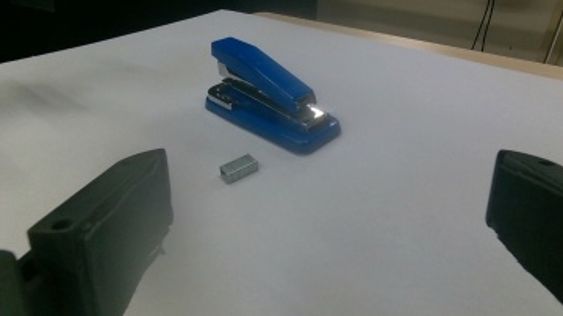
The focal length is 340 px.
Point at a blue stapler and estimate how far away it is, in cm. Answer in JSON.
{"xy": [261, 97], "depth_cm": 28.6}
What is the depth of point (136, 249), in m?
0.073
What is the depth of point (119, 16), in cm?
89.5
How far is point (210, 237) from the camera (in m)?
0.192
